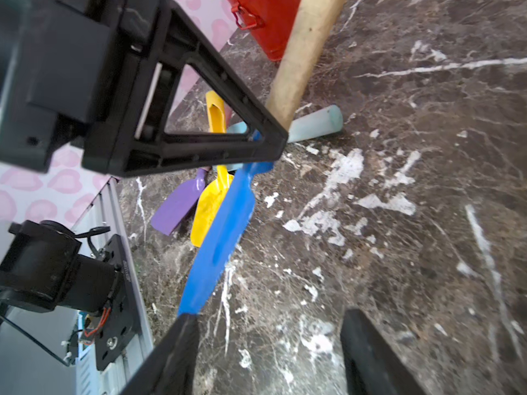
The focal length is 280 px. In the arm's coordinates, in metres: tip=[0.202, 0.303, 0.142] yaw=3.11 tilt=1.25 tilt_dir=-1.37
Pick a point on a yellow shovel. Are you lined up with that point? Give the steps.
Yellow shovel: pixel (214, 194)
Where the gripper would land if lowered straight down: (384, 376)
Gap right in the picture ≈ -0.166 m
Gap up in the picture ≈ 0.196 m
Picture right, in the arm's axes = (cos(yaw), sin(yaw)) = (cos(3.11), sin(3.11)) = (-1.000, 0.032)
Picture up, in the arm's axes = (-sin(yaw), cos(yaw)) = (-0.032, -1.000)
Move = gap right · picture right + gap up · picture up = -0.166 · (-1.000, 0.032) + 0.196 · (-0.032, -1.000) = (0.160, -0.201) m
New position = tip + move = (0.202, 0.303) + (0.160, -0.201) = (0.362, 0.102) m
Distance to move = √(0.160² + (-0.201)²) = 0.257 m
Lined up (within 0.02 m)? 0.257 ≥ 0.02, so no
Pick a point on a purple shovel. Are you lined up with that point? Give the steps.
Purple shovel: pixel (178, 204)
Where the gripper would land if lowered straight down: (384, 376)
Gap right in the picture ≈ -0.225 m
Gap up in the picture ≈ 0.197 m
Picture right, in the arm's axes = (cos(yaw), sin(yaw)) = (cos(3.11), sin(3.11)) = (-1.000, 0.032)
Picture up, in the arm's axes = (-sin(yaw), cos(yaw)) = (-0.032, -1.000)
Move = gap right · picture right + gap up · picture up = -0.225 · (-1.000, 0.032) + 0.197 · (-0.032, -1.000) = (0.219, -0.204) m
New position = tip + move = (0.202, 0.303) + (0.219, -0.204) = (0.421, 0.099) m
Distance to move = √(0.219² + (-0.204)²) = 0.299 m
Lined up (within 0.02 m)? 0.299 ≥ 0.02, so no
